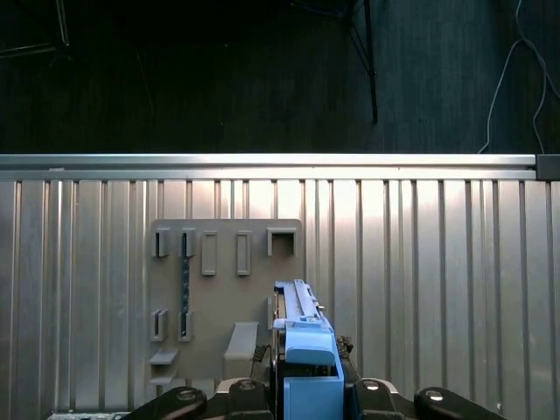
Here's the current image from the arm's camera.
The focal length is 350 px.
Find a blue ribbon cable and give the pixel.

I don't see any blue ribbon cable in this image.

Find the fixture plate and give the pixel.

(x=224, y=302)

